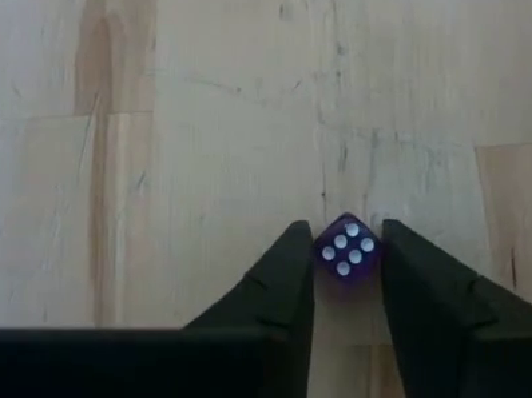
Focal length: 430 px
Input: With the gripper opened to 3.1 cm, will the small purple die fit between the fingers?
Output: yes
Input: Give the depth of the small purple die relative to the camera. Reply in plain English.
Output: Seen from the camera, the small purple die lies at a depth of 10.1 cm.
